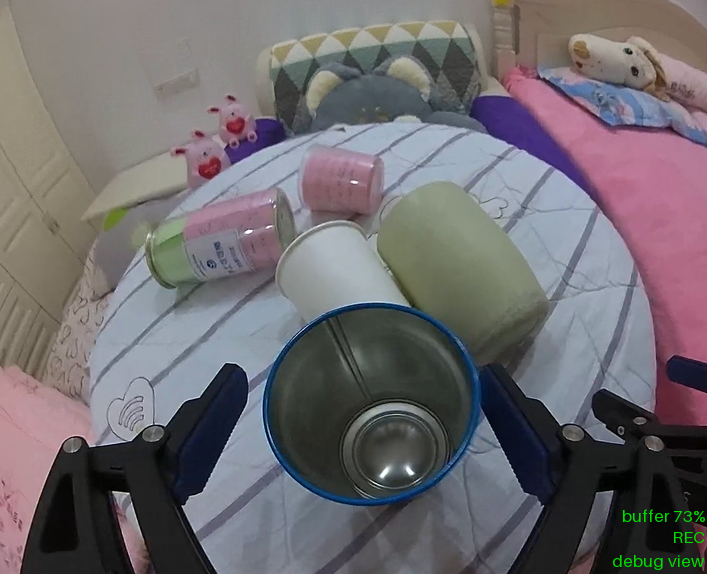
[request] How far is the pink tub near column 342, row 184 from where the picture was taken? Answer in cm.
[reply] Depth: 27.4cm.
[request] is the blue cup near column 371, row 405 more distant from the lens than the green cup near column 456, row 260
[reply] no
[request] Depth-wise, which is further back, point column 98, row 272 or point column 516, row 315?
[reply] point column 98, row 272
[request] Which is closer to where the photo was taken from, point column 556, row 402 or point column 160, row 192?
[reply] Pretty sure it's point column 556, row 402.
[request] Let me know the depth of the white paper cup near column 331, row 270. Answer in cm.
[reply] It's about 18.9cm away.
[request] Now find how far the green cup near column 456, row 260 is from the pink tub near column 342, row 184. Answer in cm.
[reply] 14.5cm
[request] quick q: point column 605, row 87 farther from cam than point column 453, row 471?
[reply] yes
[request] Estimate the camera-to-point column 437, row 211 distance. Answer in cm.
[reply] The camera is 18.5cm from point column 437, row 211.
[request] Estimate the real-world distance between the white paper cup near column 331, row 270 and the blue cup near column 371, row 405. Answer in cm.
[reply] roughly 8.3cm
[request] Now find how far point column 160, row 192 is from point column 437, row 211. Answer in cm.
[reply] About 120.2cm apart.
